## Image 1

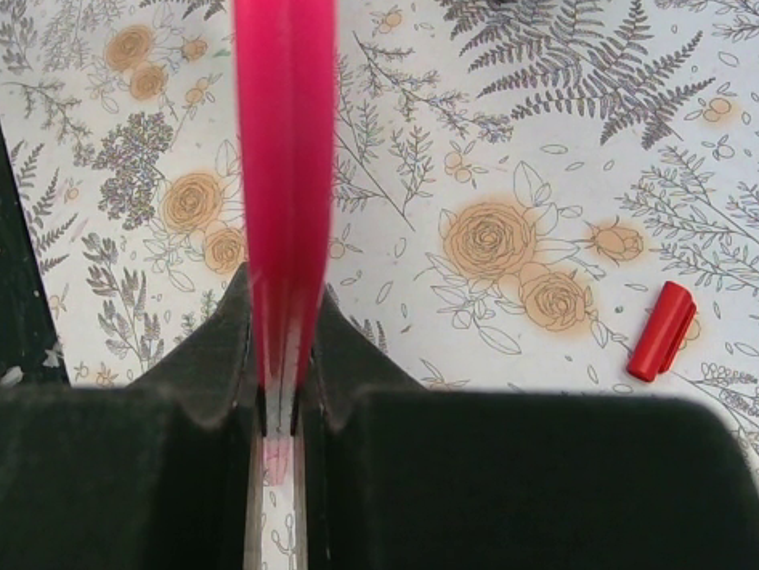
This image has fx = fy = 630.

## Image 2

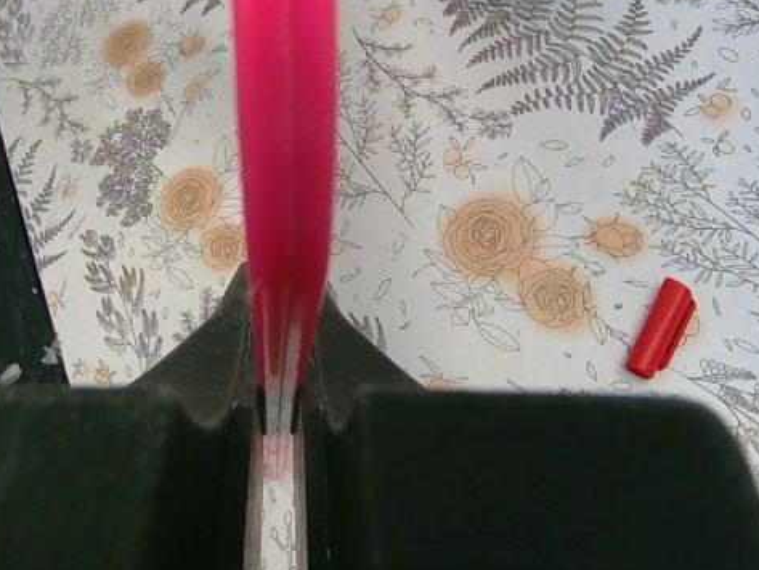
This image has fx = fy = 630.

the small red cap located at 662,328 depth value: 25.6 cm
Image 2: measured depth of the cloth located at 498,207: 30.8 cm
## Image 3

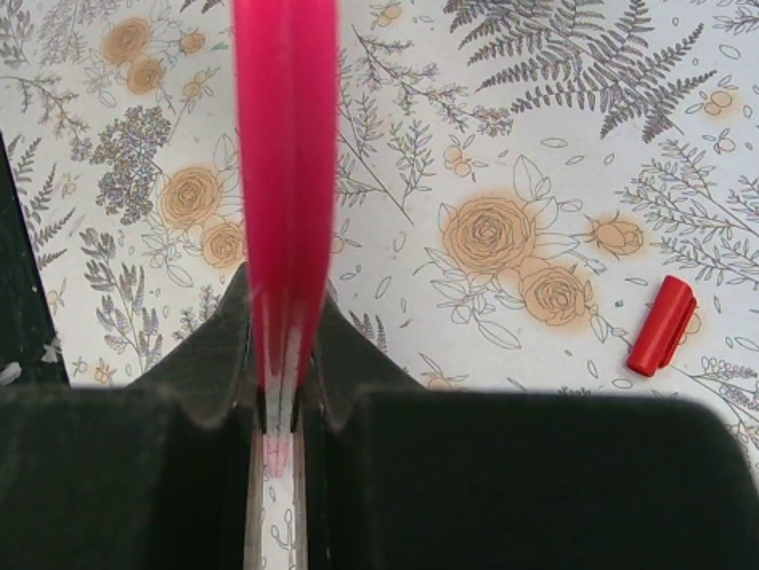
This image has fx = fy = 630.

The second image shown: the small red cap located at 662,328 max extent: 4.2 cm
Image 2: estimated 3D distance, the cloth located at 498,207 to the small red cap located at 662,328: 8.7 cm
